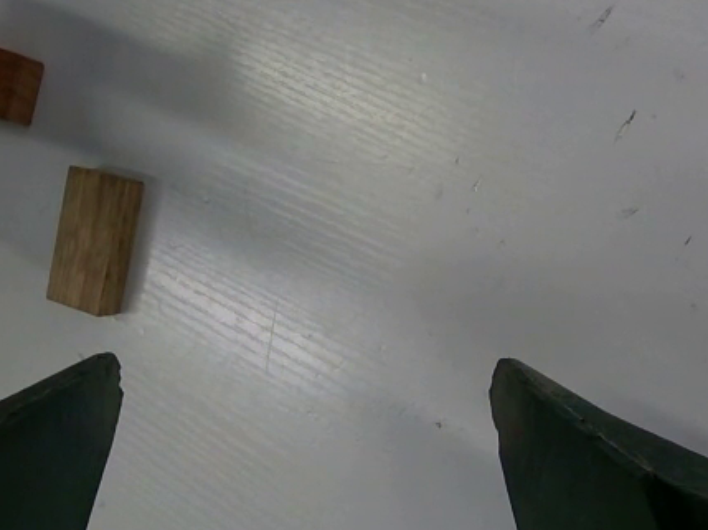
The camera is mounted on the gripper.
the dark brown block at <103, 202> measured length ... 59 millimetres
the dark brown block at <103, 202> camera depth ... 269 millimetres
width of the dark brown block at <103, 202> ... 33 millimetres
